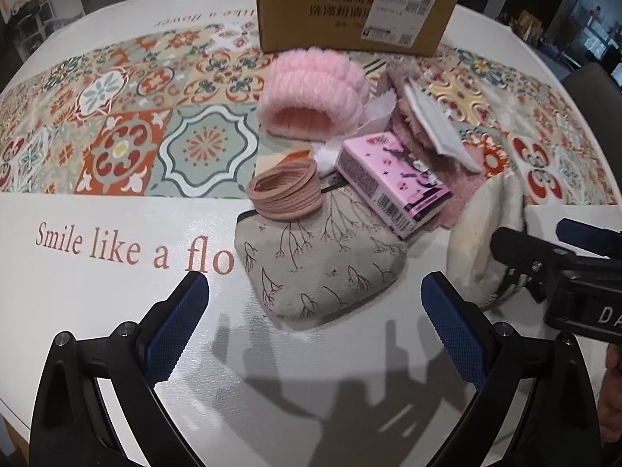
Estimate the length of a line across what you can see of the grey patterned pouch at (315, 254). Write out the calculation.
True size: about 9.2 cm
Edges: (247, 275), (391, 232)
Apparent size = sqrt((391 - 247)^2 + (275 - 232)^2) = 150 px
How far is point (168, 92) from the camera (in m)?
0.232
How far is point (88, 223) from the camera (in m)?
0.161
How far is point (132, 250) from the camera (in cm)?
15.8
